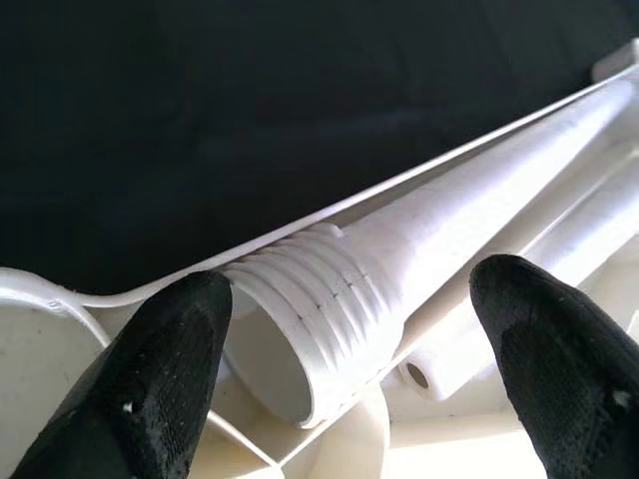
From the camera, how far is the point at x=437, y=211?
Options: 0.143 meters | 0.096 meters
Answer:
0.143 meters
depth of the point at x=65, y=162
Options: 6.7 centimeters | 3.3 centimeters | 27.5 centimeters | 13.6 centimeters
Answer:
13.6 centimeters
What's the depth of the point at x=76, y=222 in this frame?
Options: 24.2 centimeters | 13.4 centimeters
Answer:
13.4 centimeters
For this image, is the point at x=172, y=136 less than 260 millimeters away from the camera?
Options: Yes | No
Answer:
Yes
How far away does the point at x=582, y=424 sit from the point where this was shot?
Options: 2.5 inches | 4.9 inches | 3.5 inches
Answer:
2.5 inches
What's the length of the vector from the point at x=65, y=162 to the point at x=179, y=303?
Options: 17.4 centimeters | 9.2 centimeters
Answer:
9.2 centimeters
